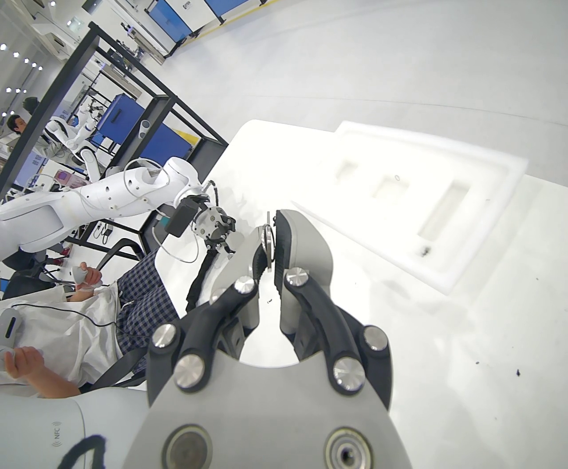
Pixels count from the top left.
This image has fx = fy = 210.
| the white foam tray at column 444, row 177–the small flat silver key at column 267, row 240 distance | 33.2 cm |
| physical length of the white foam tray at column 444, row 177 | 30.3 cm |
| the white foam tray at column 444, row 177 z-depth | 30.3 cm |
